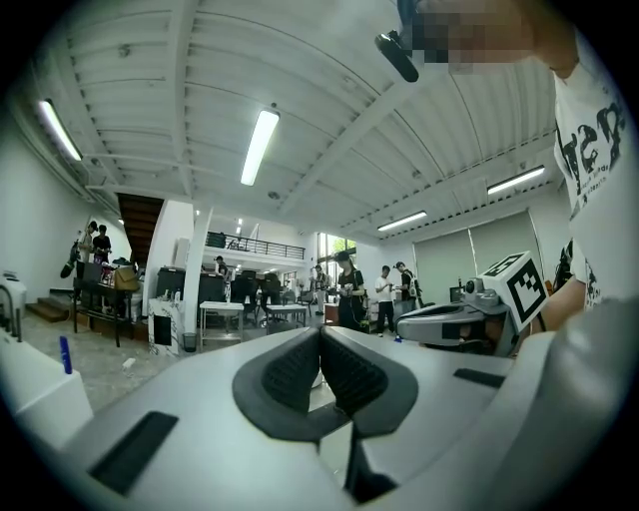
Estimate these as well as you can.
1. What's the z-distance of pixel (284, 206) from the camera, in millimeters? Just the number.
3304
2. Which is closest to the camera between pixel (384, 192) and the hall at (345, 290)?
hall at (345, 290)
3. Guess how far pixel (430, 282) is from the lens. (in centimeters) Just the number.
419.9
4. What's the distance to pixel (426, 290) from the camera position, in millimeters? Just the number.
4256
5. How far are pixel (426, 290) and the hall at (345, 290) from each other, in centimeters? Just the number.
382.8
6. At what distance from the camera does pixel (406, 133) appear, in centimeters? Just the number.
155.0
